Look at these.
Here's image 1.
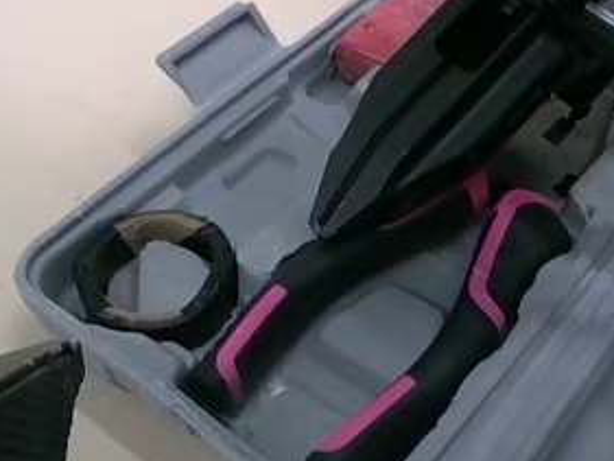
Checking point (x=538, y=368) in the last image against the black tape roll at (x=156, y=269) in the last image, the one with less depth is point (x=538, y=368) in the last image.
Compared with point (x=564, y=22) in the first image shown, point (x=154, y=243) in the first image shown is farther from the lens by two inches.
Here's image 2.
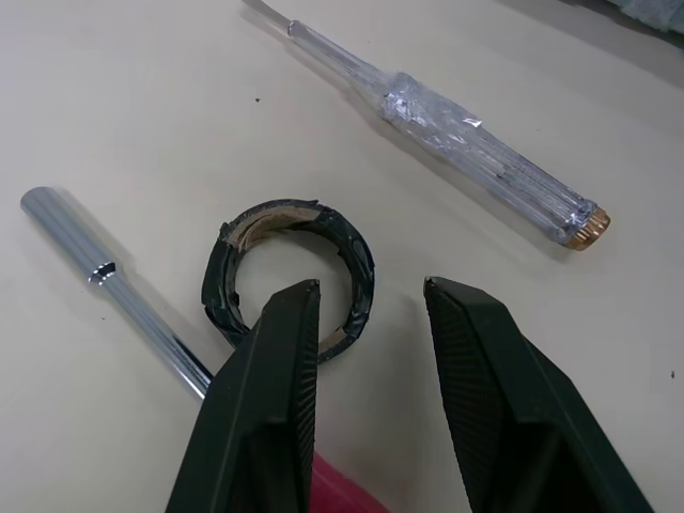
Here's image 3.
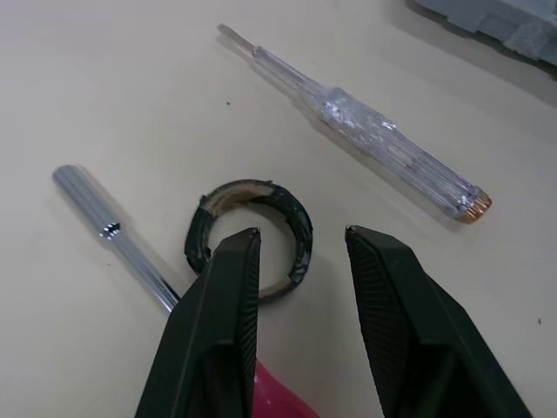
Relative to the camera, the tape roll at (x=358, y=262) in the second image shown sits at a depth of four inches.
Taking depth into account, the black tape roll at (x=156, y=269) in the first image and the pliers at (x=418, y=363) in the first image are three inches apart.
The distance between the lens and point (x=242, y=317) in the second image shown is four inches.
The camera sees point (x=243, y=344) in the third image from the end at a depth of eight inches.
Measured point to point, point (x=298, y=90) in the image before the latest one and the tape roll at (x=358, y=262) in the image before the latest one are three inches apart.
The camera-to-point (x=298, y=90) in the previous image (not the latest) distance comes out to six inches.
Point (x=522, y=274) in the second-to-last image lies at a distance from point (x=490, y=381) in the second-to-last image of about three inches.
